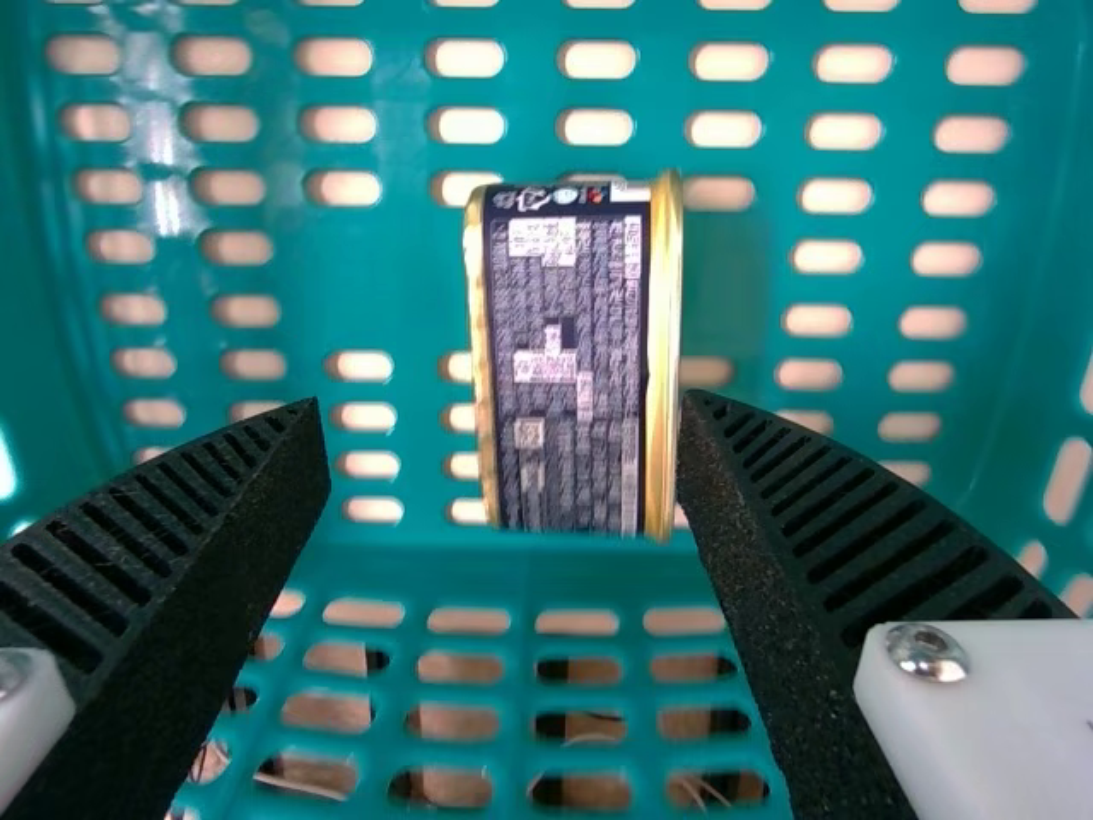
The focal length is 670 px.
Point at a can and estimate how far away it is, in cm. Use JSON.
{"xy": [574, 263], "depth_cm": 15.8}
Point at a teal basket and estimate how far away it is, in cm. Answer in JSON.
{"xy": [233, 214], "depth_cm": 20.5}
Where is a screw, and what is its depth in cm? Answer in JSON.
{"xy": [928, 653], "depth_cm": 6.5}
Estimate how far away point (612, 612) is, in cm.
21.3
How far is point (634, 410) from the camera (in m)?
0.16
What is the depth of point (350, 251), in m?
0.21
